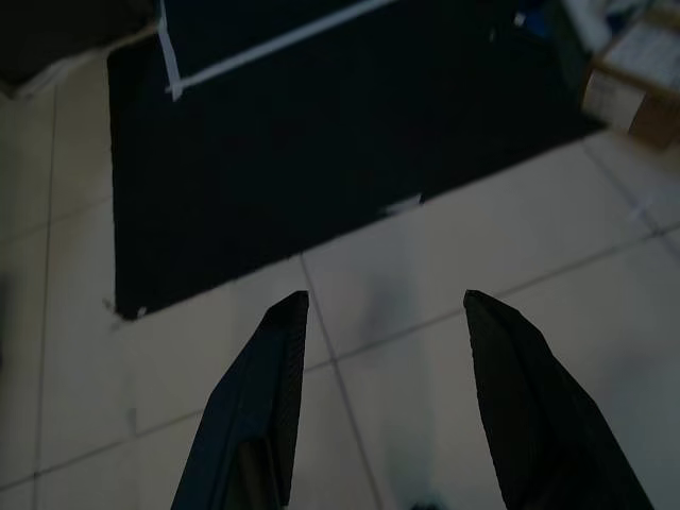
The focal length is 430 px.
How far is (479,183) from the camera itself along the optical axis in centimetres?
80.4

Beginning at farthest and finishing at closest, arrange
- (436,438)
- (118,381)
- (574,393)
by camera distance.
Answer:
(118,381) → (436,438) → (574,393)

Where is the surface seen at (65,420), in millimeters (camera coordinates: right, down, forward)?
(-510, 311, 795)

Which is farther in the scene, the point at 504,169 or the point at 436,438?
the point at 504,169

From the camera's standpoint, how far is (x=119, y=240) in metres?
0.945

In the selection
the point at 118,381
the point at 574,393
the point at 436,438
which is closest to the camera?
the point at 574,393

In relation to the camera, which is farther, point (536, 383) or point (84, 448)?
point (84, 448)

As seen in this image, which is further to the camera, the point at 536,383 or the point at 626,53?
the point at 626,53

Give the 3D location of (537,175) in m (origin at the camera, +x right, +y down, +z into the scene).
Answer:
(0.359, -0.140, 0.784)

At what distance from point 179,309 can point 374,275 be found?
384mm

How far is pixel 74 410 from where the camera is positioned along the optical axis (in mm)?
798

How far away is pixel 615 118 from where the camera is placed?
2.499ft

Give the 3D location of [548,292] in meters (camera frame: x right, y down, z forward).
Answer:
(0.330, 0.064, 0.680)

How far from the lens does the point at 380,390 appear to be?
26.69 inches

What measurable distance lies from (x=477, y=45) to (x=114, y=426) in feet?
3.481

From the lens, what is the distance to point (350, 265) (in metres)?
0.788

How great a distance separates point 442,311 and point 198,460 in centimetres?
67.7

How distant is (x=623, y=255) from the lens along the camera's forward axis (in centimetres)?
67.4

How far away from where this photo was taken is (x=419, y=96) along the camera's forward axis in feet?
3.022

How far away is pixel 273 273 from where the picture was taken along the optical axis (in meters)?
0.816

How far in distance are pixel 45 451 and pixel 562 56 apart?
1238 mm

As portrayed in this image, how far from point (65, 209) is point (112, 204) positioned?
0.448ft

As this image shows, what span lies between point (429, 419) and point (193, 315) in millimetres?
467
